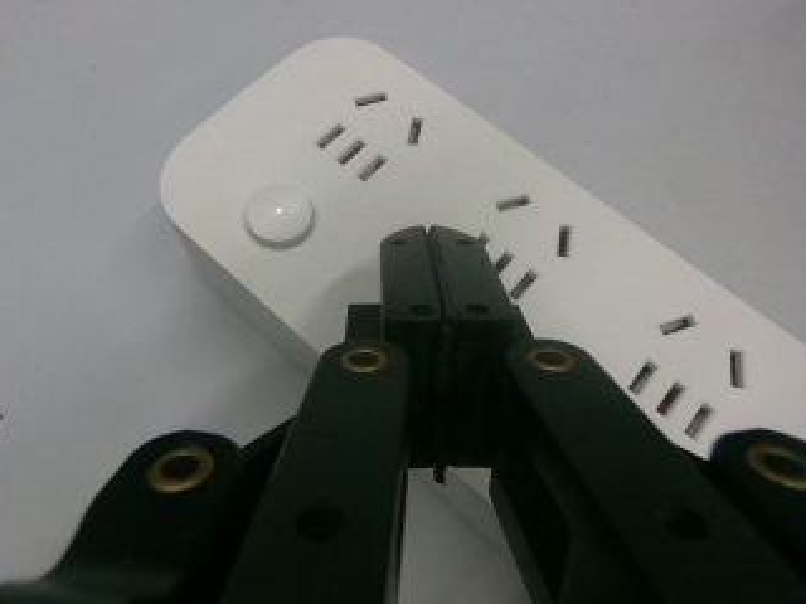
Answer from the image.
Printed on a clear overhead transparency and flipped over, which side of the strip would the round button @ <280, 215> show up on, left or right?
right
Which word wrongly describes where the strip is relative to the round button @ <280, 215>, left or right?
left
